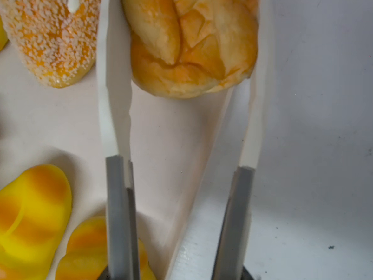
- the speckled bun at column 50, row 23 position wrt fingertips: 67 millimetres left; 95 millimetres up; 70 millimetres forward
- fingertip-to-knot roll at column 191, row 28 distance: 108 millimetres
